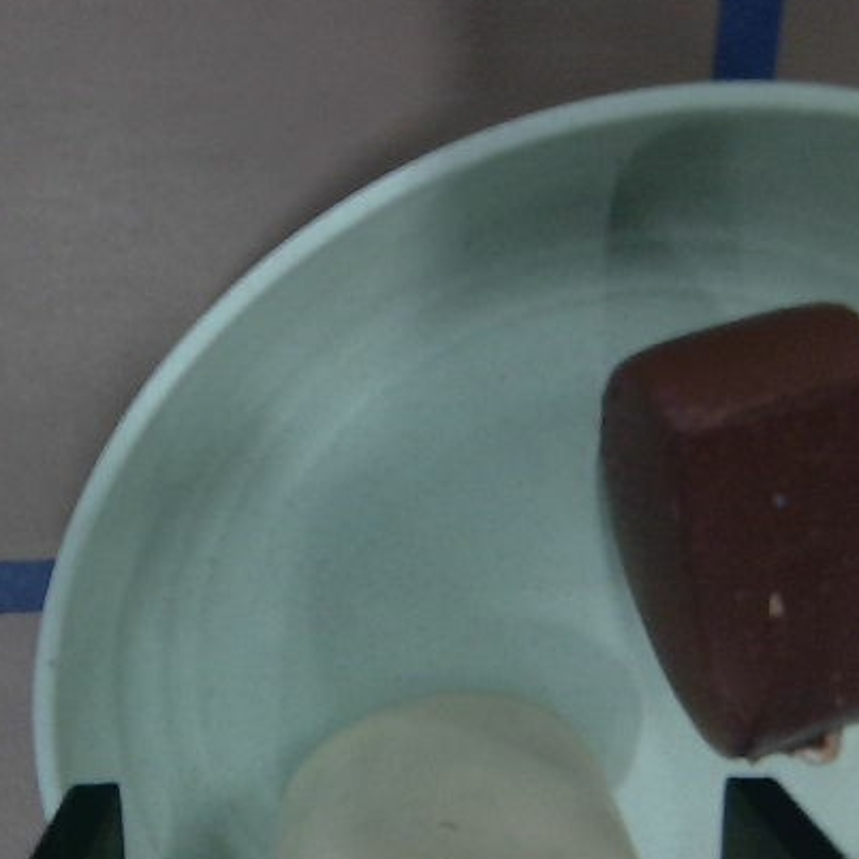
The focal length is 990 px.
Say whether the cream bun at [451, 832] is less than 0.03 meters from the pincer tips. Yes
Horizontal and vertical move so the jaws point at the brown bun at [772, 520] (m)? Right 0.042 meters and up 0.052 meters
